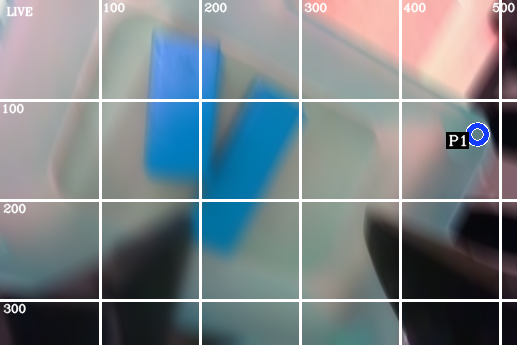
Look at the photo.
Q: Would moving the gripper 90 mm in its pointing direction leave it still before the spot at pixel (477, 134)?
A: No
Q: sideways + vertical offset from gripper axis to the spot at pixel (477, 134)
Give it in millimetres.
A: 91 mm to the right and 26 mm up, then it's aligned.
